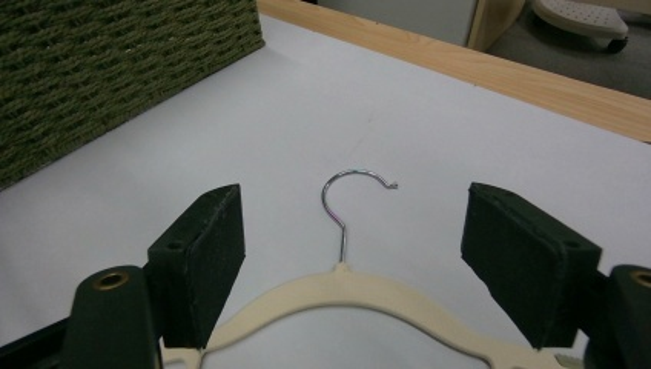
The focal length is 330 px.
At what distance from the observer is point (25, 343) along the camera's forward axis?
0.197 ft

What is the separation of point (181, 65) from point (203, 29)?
40 millimetres

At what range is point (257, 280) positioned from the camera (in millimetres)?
195

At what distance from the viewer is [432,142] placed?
0.850 feet

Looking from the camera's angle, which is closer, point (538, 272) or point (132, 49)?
point (538, 272)

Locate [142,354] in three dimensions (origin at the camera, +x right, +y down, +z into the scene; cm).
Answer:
(-2.7, 2.5, 4.9)

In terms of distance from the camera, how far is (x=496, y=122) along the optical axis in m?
0.268

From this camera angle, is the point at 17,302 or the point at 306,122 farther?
the point at 306,122

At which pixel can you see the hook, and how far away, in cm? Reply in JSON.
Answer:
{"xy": [324, 194], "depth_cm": 23.2}

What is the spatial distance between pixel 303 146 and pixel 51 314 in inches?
7.50

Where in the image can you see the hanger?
[346,286]

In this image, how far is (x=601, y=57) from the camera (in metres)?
1.361

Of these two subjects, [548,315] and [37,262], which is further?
[37,262]

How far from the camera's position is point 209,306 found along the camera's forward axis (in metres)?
0.076

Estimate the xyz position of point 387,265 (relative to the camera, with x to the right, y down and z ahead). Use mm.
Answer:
(37, 47, 195)

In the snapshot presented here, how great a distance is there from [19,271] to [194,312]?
22.0cm

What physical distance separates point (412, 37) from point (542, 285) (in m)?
0.399

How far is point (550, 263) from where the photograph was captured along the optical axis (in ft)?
0.228

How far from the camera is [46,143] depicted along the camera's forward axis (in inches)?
10.40
